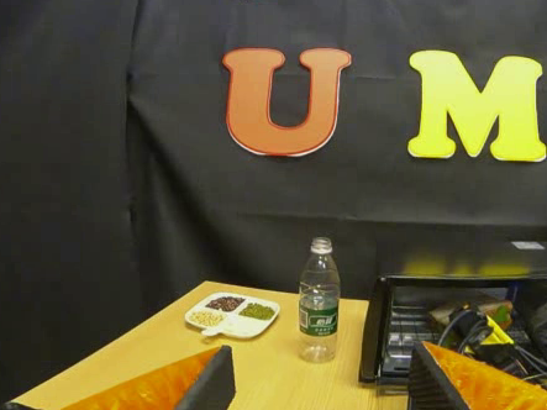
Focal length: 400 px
the compartmented white dish z distance from camera (cm): 72.6
the surface at (294, 397) range from camera (cm): 49.2
